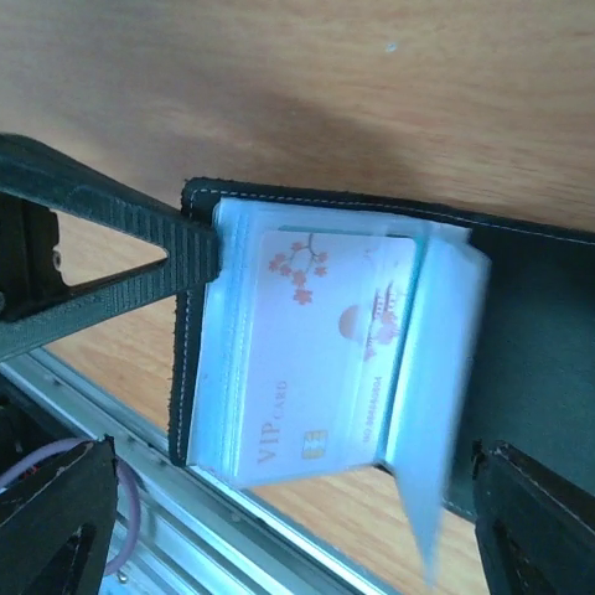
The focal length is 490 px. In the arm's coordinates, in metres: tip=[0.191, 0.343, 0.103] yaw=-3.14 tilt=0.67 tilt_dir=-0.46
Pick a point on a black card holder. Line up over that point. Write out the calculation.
Black card holder: pixel (581, 306)
Where the gripper would land: (436, 362)
Error right in the picture ≈ 0.040 m
Error up in the picture ≈ 0.022 m
Picture right, in the arm's axes = (cos(yaw), sin(yaw)) = (cos(-3.14), sin(-3.14)) = (-1.000, -0.002)
Picture up, in the arm's axes = (-sin(yaw), cos(yaw)) = (0.002, -1.000)
Move = error right × picture right + error up × picture up = 0.040 × (-1.000, -0.002) + 0.022 × (0.002, -1.000) = (-0.040, -0.022) m
New position = tip + move = (0.191, 0.343) + (-0.040, -0.022) = (0.151, 0.321) m
Length of the move = √((-0.040)² + (-0.022)²) = 0.046 m
Lined up before moving (within 0.02 m)? 0.046 ≥ 0.02, so no
